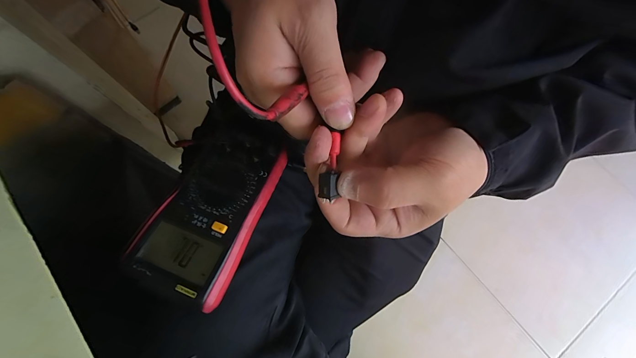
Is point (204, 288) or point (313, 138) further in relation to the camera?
point (204, 288)

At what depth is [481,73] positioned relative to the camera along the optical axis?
18.3 cm

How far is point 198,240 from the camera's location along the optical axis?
0.245 m

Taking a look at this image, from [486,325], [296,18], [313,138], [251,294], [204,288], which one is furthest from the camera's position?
[486,325]

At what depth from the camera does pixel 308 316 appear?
32.5cm

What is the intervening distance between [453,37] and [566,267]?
39.41 inches

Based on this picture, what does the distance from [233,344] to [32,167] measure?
396mm

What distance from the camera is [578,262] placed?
33.05 inches

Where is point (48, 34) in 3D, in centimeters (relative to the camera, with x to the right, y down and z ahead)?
(-45.1, -24.2, 47.0)

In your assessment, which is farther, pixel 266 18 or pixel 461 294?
pixel 461 294

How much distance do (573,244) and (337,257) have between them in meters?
0.910

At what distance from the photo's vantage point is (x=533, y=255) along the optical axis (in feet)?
2.783

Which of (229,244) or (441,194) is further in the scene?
(229,244)

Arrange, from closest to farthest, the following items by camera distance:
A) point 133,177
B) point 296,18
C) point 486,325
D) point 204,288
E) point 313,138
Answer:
point 296,18
point 313,138
point 204,288
point 133,177
point 486,325

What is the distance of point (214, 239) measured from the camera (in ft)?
0.803

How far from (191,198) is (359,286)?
213 millimetres

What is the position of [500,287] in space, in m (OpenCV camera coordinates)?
(0.535, 0.317, 0.822)

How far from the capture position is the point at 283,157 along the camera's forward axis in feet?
0.964

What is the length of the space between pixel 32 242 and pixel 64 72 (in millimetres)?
394

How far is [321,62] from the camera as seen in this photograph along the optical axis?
0.475 ft

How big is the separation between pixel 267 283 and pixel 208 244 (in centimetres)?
7.4

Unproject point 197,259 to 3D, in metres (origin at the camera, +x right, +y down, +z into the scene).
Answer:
(-0.102, 0.068, 0.238)

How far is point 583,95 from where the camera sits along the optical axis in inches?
7.34
